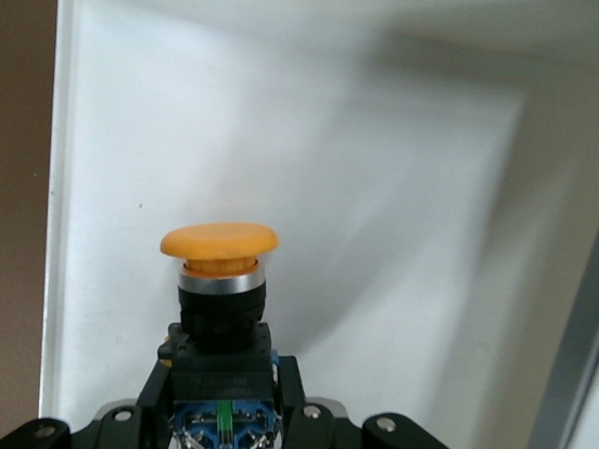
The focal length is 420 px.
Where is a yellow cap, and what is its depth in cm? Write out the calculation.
Location: (216, 249)
Edges: (164, 252), (277, 245)
Span in pixels = √((277 - 164)² + (252 - 245)²) = 113 px
Real span ≈ 3.8 cm
Distance from the camera = focal length · real span / span in pixels = 420 · 3.8 / 113 = 14.1 cm
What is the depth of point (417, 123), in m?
0.158
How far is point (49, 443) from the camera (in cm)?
10.3
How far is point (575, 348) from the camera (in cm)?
11.6
